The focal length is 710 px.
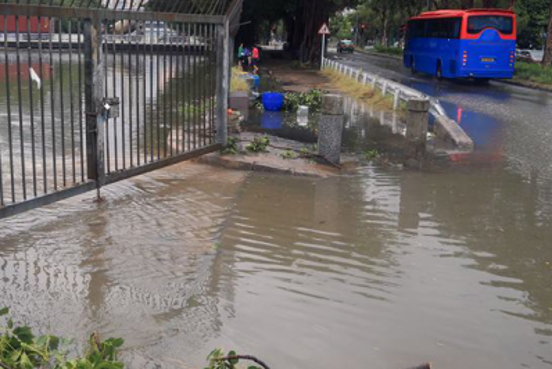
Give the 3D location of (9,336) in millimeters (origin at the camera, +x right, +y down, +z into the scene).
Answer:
(-1486, 849, 3806)

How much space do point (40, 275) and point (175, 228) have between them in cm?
181

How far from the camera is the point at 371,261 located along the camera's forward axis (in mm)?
6381

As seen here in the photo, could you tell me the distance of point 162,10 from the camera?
8.28 metres

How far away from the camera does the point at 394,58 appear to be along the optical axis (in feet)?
185

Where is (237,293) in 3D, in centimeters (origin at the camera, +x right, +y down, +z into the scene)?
(-30, 83, 541)

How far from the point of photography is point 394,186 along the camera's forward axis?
9.61 meters

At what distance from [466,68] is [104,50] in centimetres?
2330

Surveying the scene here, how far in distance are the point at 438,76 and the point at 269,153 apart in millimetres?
21860

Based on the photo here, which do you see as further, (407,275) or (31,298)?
(407,275)

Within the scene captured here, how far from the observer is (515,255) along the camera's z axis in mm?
6778

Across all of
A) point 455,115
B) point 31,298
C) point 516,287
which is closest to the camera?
point 31,298

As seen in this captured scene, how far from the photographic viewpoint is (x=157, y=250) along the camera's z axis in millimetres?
6312

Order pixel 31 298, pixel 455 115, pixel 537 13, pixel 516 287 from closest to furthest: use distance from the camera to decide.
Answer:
1. pixel 31 298
2. pixel 516 287
3. pixel 455 115
4. pixel 537 13

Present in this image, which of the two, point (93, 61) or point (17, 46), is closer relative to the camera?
point (17, 46)

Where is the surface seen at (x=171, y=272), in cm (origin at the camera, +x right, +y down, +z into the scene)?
(-86, 73, 576)

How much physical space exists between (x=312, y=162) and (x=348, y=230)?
133 inches

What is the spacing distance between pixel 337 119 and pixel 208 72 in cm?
202

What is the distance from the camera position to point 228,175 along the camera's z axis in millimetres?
9722

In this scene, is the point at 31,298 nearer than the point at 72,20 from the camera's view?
Yes

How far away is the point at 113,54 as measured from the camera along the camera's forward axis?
7.54m

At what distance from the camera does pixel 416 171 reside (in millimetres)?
10724

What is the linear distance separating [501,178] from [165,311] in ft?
22.5
